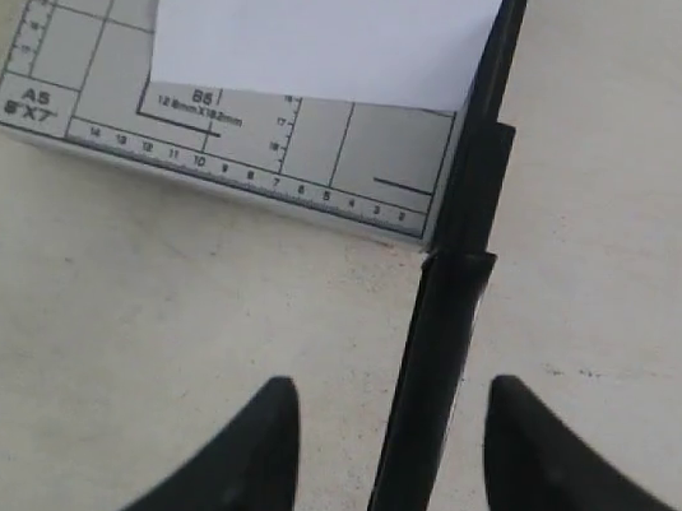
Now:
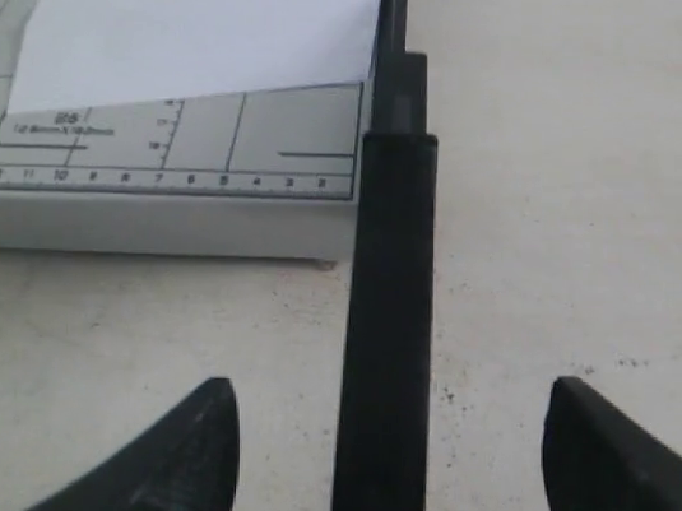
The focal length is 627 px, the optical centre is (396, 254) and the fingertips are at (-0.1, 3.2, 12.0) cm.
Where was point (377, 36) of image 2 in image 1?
[478, 72]
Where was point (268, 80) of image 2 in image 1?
[374, 92]
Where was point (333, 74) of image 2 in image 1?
[430, 101]
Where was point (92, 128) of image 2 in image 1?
[224, 114]
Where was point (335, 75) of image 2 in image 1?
[433, 103]
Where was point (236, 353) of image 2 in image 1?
[312, 301]
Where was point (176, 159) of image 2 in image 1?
[291, 165]
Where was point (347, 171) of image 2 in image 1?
[423, 209]
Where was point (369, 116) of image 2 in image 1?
[451, 161]
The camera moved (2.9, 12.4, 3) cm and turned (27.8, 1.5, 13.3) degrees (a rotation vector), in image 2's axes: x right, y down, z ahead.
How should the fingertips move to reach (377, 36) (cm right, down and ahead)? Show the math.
Match in image 1: (478, 72)
Lens distortion: small
With the camera's turn undone = (478, 72) rotated by (-27.8, -1.5, -13.3) degrees = (452, 368)
Shift in y = 368 - 36 = 332 px
Pixels from centre = 368 - 254 = 114 px
Depth = (focal length * move down - pixels from centre * move ahead) / shift = (627 * 12.4 - 114 * 3) / 332 = (7774.8 - 342) / 332 = 7432.8 / 332 = 22.4 cm
Right of the camera = (x - centre x) * depth / focal length = (377 - 396) * 22.4 / 627 = -0.7 cm
Down from the camera = (y - centre y) * depth / focal length = (36 - 254) * 22.4 / 627 = -7.8 cm
Offset = (right, down, depth) - fingertips = (-0.7, -7.8, 22.4) - (-0.1, 3.2, 12.0) = (-0.6, -11.0, 10.4) cm
Between the fingers? no
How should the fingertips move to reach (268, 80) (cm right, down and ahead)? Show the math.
Match in image 1: (374, 92)
Lens distortion: small
With the camera's turn undone = (374, 92) rotated by (-27.8, -1.5, -13.3) degrees = (357, 411)
Shift in y = 411 - 80 = 331 px
Pixels from centre = 411 - 254 = 157 px
Depth = (focal length * move down - pixels from centre * move ahead) / shift = (627 * 12.4 - 157 * 3) / 331 = (7774.8 - 471) / 331 = 7303.8 / 331 = 22.1 cm
Right of the camera = (x - centre x) * depth / focal length = (268 - 396) * 22.1 / 627 = -4.5 cm
Down from the camera = (y - centre y) * depth / focal length = (80 - 254) * 22.1 / 627 = -6.1 cm
Offset = (right, down, depth) - fingertips = (-4.5, -6.1, 22.1) - (-0.1, 3.2, 12.0) = (-4.4, -9.3, 10.1) cm
Between the fingers? no
